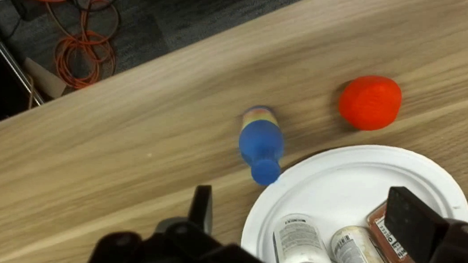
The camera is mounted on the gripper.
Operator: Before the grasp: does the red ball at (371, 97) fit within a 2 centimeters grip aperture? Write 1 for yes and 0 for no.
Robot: 0
